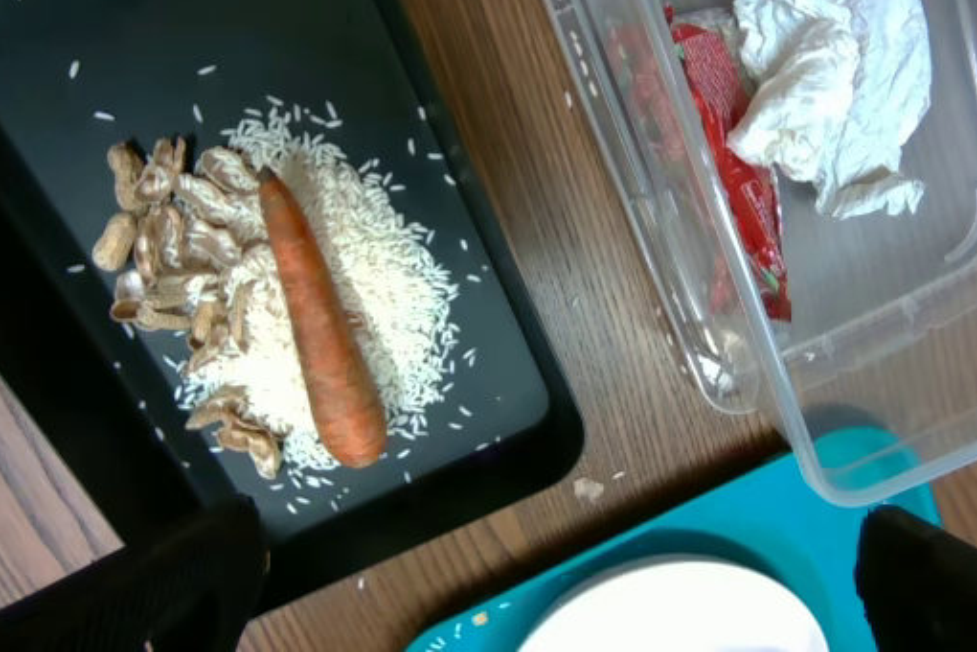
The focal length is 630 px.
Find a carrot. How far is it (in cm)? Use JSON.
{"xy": [341, 392], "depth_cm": 25.3}
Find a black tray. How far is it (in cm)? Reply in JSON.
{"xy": [320, 46], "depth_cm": 24.6}
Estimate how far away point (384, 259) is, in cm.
26.5
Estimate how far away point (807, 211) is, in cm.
29.3
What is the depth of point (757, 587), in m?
0.33
